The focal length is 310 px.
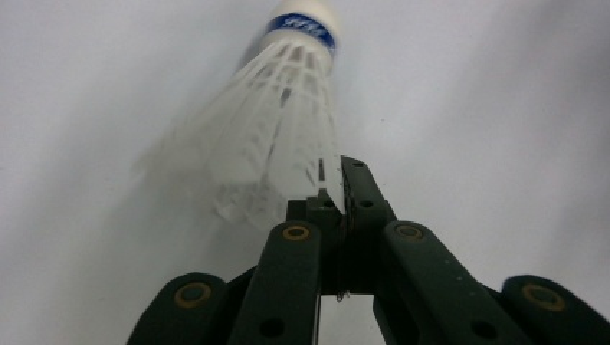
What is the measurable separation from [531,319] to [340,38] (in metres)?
0.115

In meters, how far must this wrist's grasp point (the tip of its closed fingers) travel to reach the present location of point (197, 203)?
0.050

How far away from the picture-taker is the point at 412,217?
0.129m

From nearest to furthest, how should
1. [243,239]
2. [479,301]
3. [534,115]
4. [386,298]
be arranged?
1. [479,301]
2. [386,298]
3. [243,239]
4. [534,115]

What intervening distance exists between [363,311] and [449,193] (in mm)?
60

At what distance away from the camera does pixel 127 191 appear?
0.121 meters

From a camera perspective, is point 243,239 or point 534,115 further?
point 534,115

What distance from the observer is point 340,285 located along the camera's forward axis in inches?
3.25

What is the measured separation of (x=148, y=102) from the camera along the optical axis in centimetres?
12.4

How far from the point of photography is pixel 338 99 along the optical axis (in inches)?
5.09

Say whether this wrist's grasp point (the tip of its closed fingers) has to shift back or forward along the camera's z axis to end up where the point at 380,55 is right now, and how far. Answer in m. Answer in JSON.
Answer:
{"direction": "forward", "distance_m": 0.019}

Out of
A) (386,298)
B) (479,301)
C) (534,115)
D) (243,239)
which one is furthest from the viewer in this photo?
(534,115)

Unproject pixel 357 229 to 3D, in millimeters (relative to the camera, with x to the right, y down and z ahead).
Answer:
(13, 14, 80)

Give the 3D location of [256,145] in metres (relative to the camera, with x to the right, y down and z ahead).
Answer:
(-0.014, -0.008, 0.094)

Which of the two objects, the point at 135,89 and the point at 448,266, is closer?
the point at 448,266

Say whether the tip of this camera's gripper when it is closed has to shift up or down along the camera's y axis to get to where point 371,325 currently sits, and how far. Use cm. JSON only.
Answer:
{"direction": "down", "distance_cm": 5.4}

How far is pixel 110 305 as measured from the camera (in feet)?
0.386

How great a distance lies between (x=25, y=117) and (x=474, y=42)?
186 millimetres

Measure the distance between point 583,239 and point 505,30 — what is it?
97 millimetres

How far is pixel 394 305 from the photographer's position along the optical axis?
70 mm

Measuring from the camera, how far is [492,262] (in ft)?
0.425

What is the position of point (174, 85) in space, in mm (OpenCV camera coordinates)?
(-52, -35, 125)

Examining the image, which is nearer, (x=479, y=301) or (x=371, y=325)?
(x=479, y=301)

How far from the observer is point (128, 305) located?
11.8cm

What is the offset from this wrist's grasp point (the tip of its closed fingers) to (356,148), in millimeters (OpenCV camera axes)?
(11, -17, 15)

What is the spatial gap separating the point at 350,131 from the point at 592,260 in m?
0.118

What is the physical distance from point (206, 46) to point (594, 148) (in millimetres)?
172
